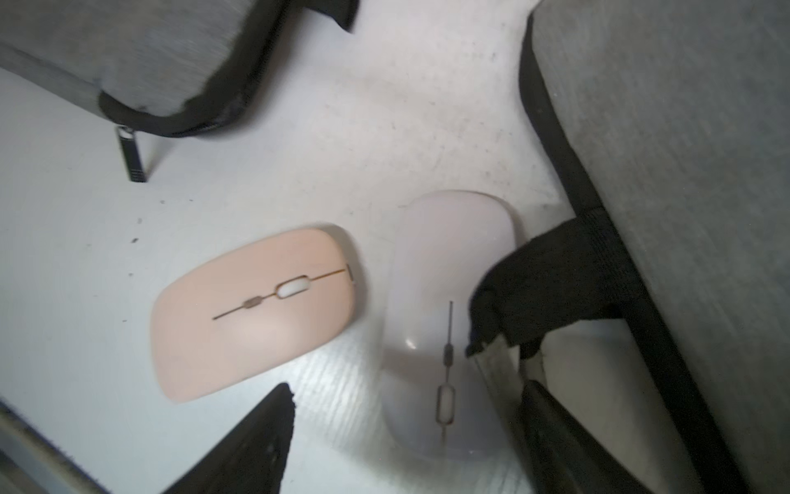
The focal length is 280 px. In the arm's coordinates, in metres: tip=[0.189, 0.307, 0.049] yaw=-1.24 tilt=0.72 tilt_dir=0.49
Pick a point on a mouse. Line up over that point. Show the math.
Mouse: pixel (264, 302)
Going straight down, the gripper lands at: (409, 375)
Offset right in the image ≈ -0.071 m
Offset up in the image ≈ 0.033 m
Image right, in the arm's axes = (cos(yaw), sin(yaw)) = (cos(-1.24), sin(-1.24)) = (0.325, -0.946)
Image up, in the arm's axes = (-sin(yaw), cos(yaw)) = (0.946, 0.325)
Move = offset right * image right + offset up * image up = -0.071 * (0.325, -0.946) + 0.033 * (0.946, 0.325) = (0.008, 0.078) m
Goal = tip + move = (0.189, 0.307) + (0.008, 0.078) = (0.197, 0.385) m
Distance to move = sqrt(0.008^2 + 0.078^2) = 0.078 m
Lined up to begin with (within 0.02 m)? 0.078 >= 0.02, so no
